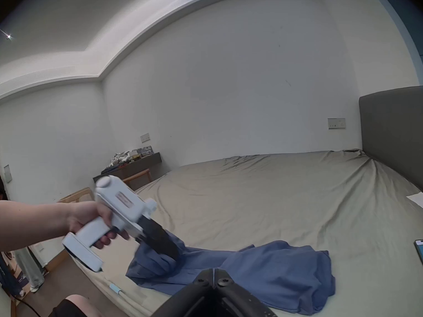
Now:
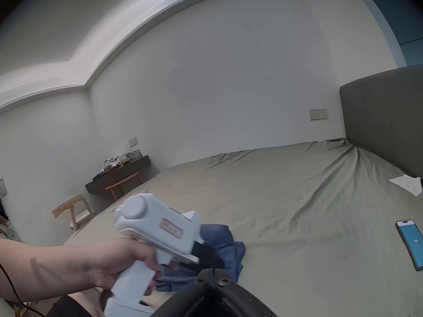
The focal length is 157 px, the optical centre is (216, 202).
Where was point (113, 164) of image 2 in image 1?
[123, 159]
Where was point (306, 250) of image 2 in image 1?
[335, 266]
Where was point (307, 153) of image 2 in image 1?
[325, 162]
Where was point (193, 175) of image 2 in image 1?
[207, 176]
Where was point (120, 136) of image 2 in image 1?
[131, 131]
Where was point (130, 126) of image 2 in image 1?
[143, 121]
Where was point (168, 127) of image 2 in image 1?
[182, 125]
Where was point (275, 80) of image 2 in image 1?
[295, 86]
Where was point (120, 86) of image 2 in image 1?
[135, 81]
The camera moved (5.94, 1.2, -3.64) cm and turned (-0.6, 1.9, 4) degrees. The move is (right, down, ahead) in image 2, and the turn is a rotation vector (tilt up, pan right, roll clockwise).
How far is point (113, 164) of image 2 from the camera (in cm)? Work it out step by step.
In image 1: (123, 159)
Lens distortion: too large to triangulate
Depth by eye: about 180.1 cm
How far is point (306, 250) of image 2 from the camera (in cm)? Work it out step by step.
In image 1: (335, 266)
Lens distortion: too large to triangulate
Depth by eye: about 31.7 cm
